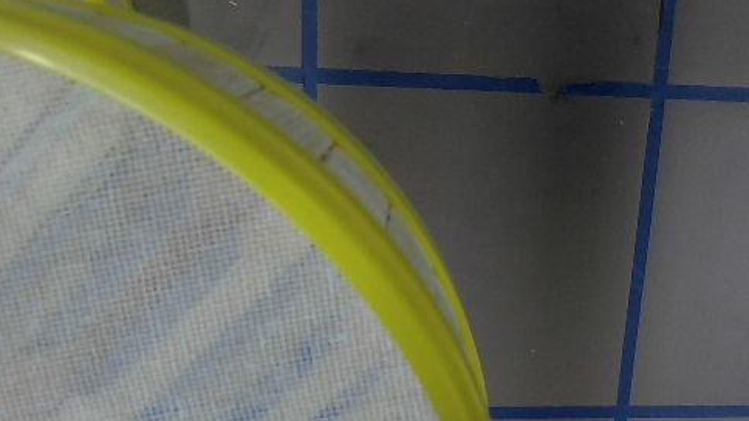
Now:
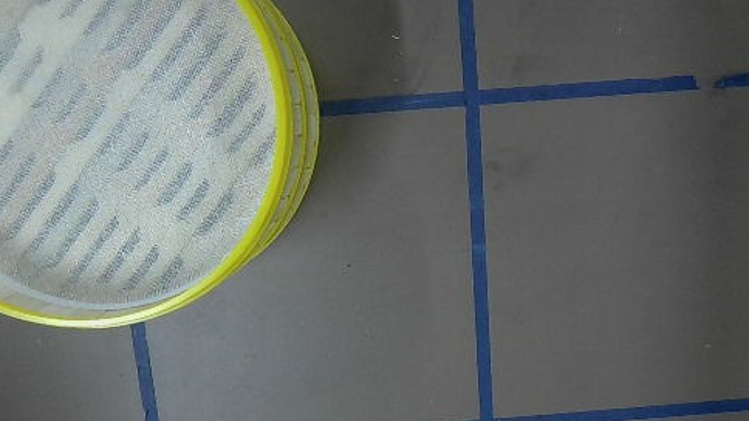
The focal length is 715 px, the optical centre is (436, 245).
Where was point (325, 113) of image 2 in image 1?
hidden
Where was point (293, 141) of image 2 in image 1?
hidden
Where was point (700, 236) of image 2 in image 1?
[532, 240]
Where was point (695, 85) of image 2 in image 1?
[537, 89]
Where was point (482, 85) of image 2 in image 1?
[321, 64]
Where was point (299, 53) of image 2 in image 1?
[120, 6]
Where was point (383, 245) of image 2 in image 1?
hidden
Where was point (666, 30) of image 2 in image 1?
[512, 29]
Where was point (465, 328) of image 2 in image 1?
hidden
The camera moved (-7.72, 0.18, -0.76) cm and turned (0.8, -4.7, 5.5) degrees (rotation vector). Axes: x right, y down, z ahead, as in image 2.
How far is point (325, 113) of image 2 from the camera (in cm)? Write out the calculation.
Same point in image 1: hidden, so can't triangulate
Estimated depth ~ 47.4 cm
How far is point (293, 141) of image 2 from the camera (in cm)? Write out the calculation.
Same point in image 1: hidden, so can't triangulate
Estimated depth ~ 36.3 cm
